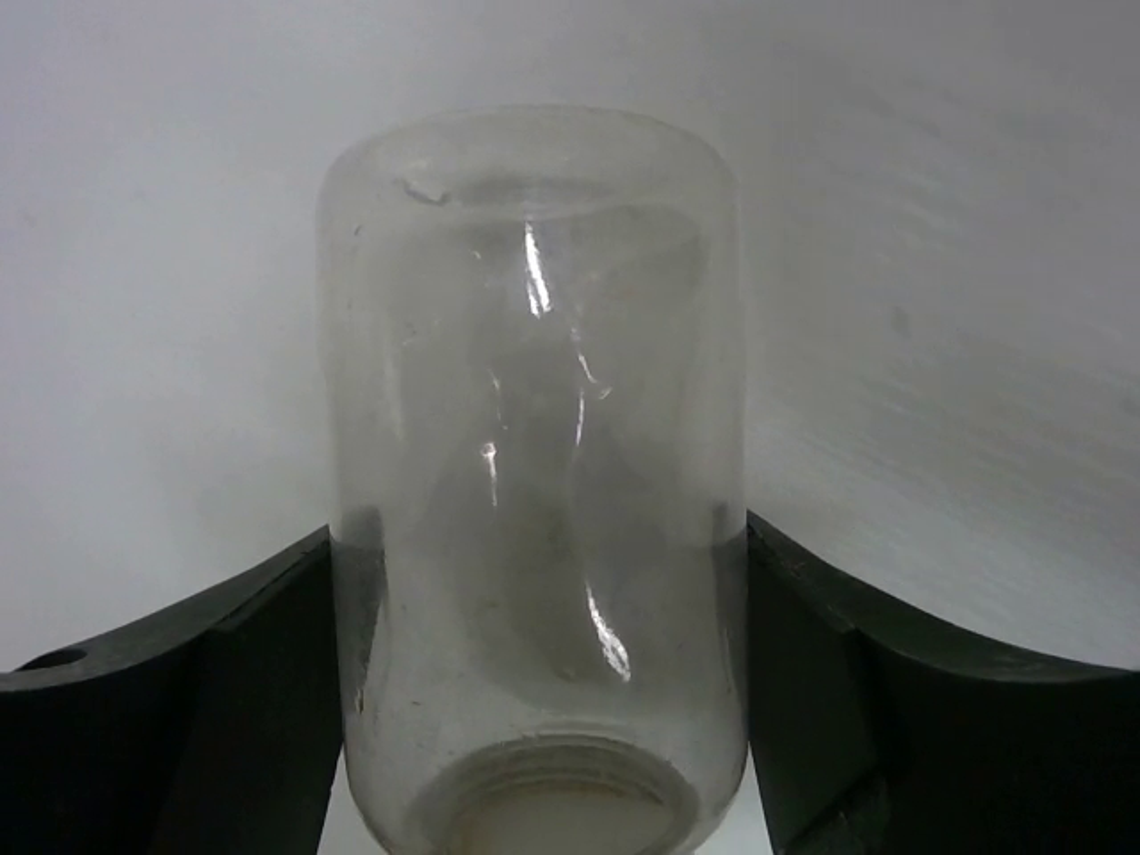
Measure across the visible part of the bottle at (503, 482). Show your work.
Physical span ≈ 9.3 cm
Opposite edges: (335, 485), (741, 478)
Apparent span = √((741 − 335)² + (485 − 478)²) = 406 px
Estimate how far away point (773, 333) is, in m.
0.143
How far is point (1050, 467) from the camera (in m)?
0.133
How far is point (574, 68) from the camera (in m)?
0.145
